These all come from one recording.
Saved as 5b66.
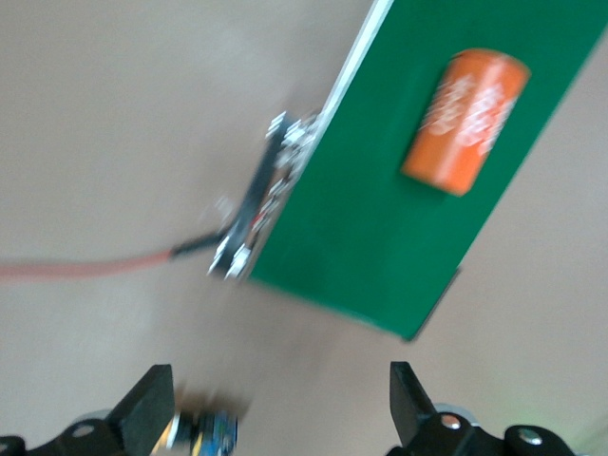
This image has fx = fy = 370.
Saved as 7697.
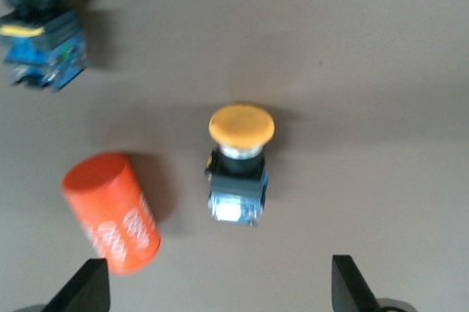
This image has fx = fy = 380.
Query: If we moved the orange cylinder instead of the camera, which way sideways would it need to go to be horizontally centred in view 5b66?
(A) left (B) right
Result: A
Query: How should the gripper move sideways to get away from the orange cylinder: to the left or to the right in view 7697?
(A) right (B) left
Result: A
